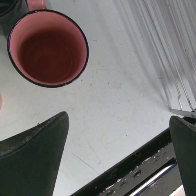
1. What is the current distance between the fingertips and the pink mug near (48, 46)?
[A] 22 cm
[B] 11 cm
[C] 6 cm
A
